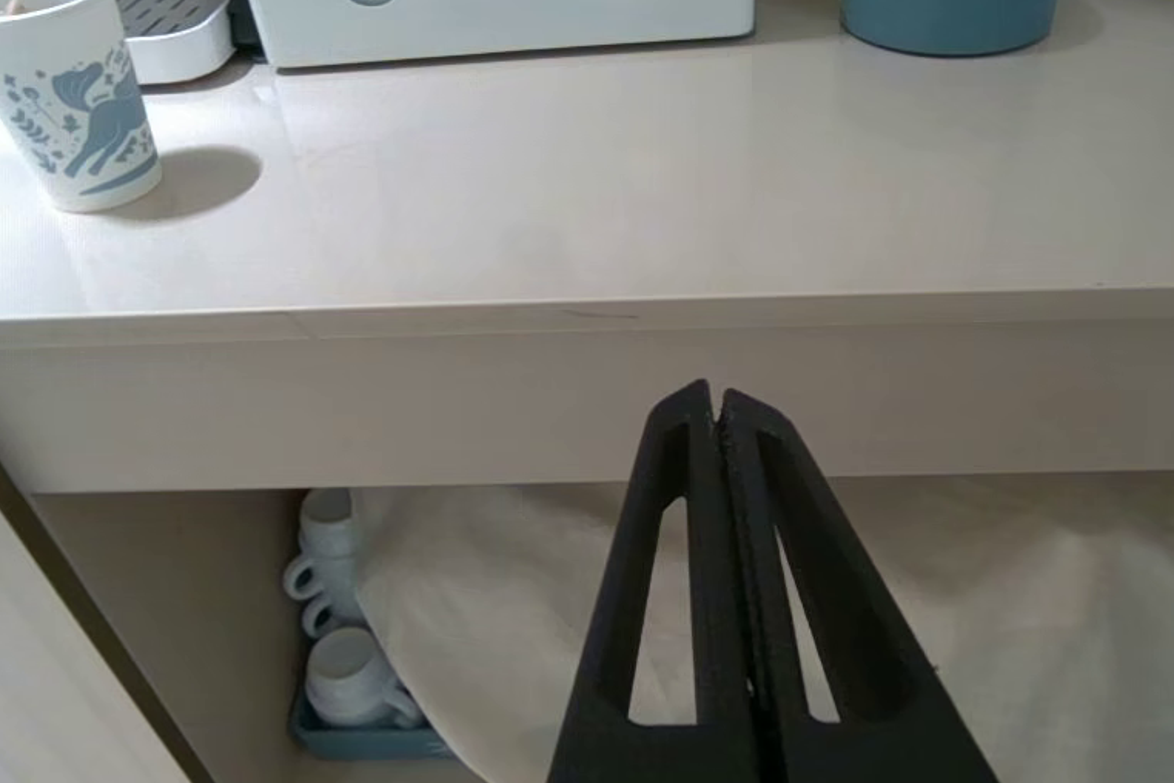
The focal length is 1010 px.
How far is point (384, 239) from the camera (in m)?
0.42
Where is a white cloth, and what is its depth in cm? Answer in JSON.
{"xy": [1125, 603], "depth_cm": 65.1}
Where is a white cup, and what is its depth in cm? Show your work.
Position in the image: (358, 695)
Edges: (320, 638), (377, 725)
Span in the image = √((377 - 320)² + (725 - 638)²) = 104 px
Actual span ≈ 7.9 cm
Distance = focal length × actual span / span in the image = 1010 × 7.9 / 104 = 76.7 cm
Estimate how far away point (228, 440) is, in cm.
44.3
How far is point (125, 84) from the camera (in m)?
0.44
